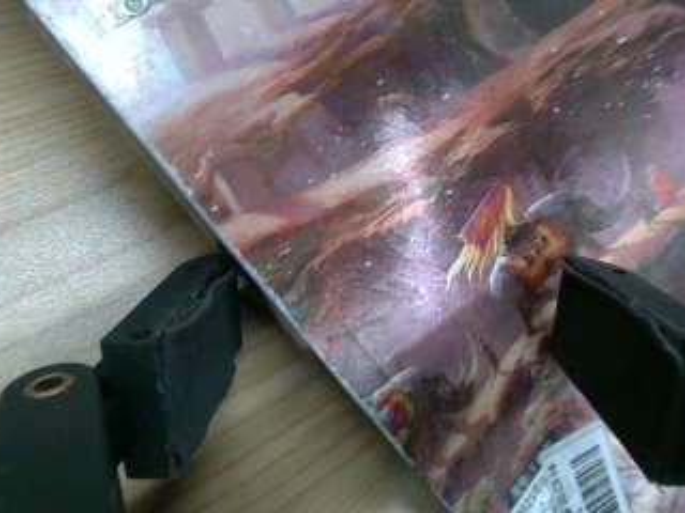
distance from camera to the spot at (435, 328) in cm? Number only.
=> 8.7
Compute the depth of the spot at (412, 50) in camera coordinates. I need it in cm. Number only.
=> 9.4
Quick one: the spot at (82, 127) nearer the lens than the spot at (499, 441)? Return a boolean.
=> false
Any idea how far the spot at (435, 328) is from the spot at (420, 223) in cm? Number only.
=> 2.0
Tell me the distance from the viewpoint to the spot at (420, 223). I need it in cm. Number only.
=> 8.9
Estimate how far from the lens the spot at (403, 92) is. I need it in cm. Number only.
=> 9.2
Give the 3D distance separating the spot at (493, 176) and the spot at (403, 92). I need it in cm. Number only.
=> 2.5
